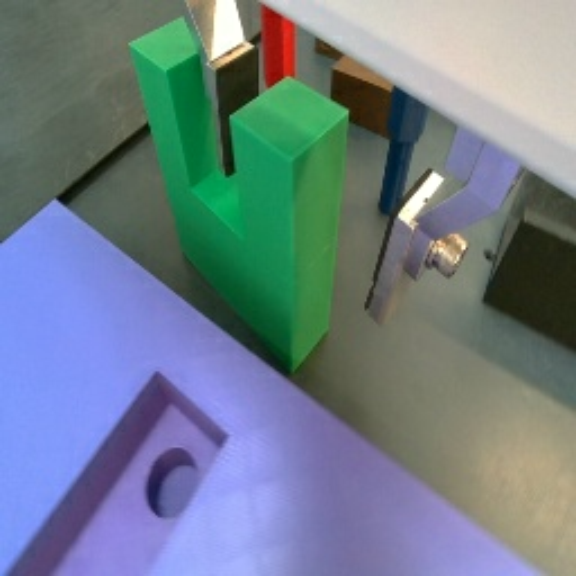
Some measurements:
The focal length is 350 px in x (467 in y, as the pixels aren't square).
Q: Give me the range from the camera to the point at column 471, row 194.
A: 3.6 in
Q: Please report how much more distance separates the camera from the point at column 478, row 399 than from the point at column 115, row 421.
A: 2.2 in
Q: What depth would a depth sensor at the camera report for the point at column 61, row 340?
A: 5.3 in
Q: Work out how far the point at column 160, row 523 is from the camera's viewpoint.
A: 4.8 in
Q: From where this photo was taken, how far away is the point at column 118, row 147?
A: 11.6 in
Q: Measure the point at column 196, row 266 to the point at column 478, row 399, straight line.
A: 6.6 in
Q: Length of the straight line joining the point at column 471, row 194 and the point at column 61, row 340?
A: 5.7 in
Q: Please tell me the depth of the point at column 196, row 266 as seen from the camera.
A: 8.7 in
